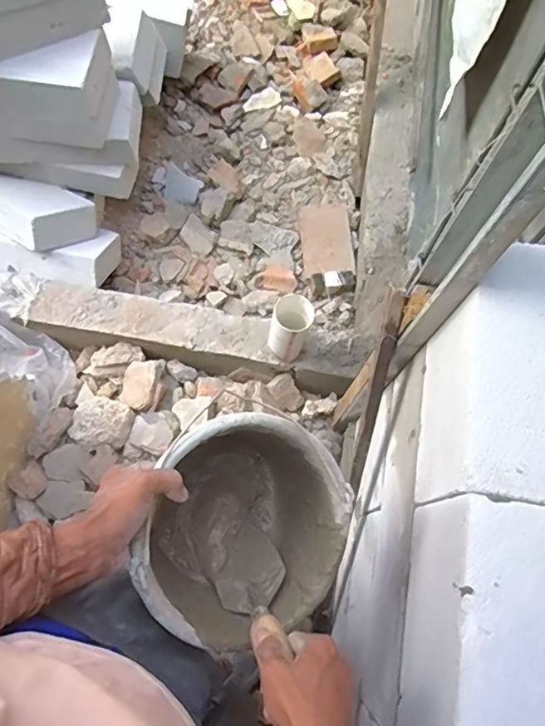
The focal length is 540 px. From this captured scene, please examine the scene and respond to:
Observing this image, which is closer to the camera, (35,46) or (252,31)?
(35,46)

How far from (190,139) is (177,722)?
191.6 centimetres

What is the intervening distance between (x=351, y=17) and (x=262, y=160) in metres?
0.777

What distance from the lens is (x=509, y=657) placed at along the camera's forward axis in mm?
486

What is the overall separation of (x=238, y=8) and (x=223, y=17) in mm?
75

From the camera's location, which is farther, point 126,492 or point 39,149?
point 39,149

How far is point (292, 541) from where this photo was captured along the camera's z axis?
66.9cm

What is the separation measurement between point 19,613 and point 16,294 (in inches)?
50.26

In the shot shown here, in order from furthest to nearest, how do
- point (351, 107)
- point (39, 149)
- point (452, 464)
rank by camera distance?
point (351, 107) → point (39, 149) → point (452, 464)

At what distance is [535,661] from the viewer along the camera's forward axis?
19.18 inches

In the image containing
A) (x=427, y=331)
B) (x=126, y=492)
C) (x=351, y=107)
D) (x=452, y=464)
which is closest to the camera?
(x=126, y=492)

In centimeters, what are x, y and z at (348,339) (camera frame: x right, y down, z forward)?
(21.2, -6.6, 151.4)

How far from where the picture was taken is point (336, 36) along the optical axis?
2.153 meters

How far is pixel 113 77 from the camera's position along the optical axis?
1.407 m

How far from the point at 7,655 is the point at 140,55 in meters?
1.592

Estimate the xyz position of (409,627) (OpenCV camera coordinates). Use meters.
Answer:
(0.166, 0.321, 0.657)

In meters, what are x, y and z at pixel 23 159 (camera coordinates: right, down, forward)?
(-0.694, -0.569, 1.512)

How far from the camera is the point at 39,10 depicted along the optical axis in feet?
3.949

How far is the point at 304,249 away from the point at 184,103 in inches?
30.62

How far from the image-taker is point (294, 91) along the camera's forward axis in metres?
2.064

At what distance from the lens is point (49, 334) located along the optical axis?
1537 millimetres

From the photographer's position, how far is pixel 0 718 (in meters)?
0.319

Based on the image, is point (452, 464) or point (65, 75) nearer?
point (452, 464)
